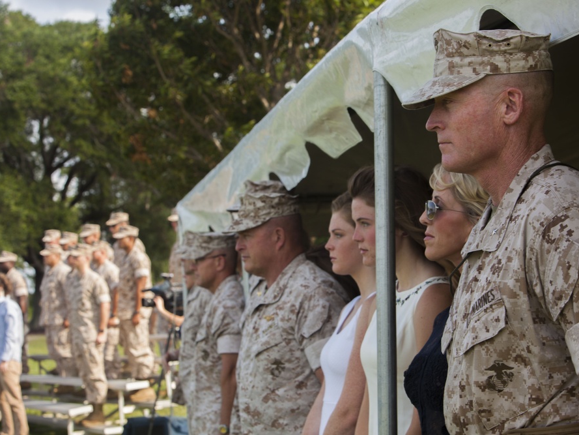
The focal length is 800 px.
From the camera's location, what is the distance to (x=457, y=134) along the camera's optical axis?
6.14 feet

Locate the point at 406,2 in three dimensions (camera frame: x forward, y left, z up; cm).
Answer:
(235, -34, 63)

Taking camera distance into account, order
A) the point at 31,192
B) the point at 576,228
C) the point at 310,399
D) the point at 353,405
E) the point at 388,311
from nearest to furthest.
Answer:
the point at 576,228 < the point at 388,311 < the point at 353,405 < the point at 310,399 < the point at 31,192

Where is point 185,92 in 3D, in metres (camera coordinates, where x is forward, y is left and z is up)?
(9.17, 1.19, 1.43)

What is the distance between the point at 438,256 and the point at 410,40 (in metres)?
0.67

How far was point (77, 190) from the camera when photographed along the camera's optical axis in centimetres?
3166

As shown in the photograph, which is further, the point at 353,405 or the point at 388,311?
the point at 353,405

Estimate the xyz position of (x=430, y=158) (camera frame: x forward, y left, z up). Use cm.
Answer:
(400, -71, 30)

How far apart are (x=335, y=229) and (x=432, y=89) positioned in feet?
5.21

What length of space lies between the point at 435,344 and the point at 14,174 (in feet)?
96.5

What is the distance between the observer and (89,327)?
36.5 ft

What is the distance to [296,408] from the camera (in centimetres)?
372

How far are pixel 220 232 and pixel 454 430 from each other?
3.54 metres

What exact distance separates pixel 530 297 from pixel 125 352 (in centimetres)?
1040

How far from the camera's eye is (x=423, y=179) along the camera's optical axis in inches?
120

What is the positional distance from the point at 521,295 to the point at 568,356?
15 cm

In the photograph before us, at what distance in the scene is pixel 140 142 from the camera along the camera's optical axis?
392 inches

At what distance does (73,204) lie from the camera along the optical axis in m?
31.2

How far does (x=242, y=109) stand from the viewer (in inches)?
374

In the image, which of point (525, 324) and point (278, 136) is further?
point (278, 136)

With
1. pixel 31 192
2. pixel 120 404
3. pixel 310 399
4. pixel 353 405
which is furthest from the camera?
pixel 31 192

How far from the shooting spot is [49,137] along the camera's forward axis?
103 ft

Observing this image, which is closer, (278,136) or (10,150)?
(278,136)
